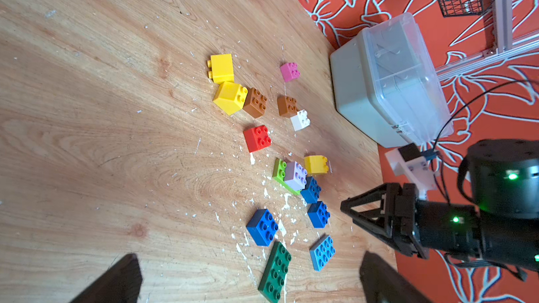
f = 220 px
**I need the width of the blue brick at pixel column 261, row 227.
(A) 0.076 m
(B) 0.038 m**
B

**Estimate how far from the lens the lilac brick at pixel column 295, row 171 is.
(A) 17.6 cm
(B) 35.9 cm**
B

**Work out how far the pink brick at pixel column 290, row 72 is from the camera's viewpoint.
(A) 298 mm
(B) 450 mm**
B

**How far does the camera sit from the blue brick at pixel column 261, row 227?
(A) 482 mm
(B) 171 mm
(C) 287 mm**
C

